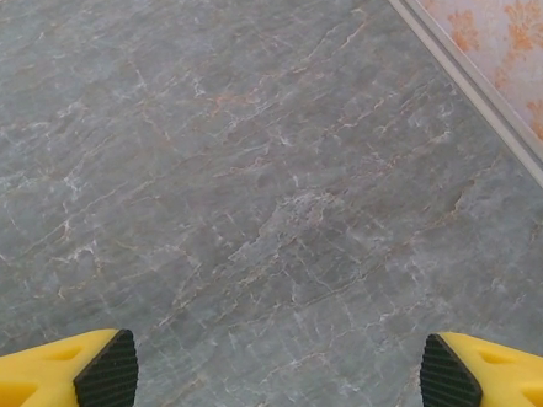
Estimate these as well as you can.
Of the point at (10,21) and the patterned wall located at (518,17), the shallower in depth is the patterned wall located at (518,17).
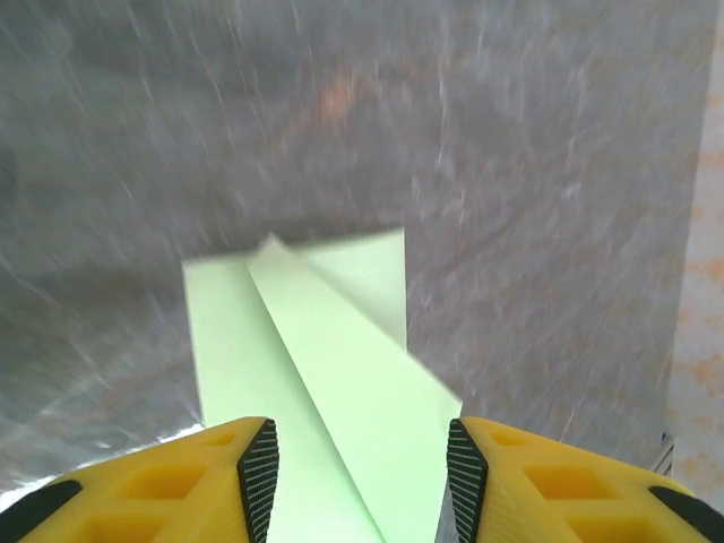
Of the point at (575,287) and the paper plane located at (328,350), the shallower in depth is the paper plane located at (328,350).
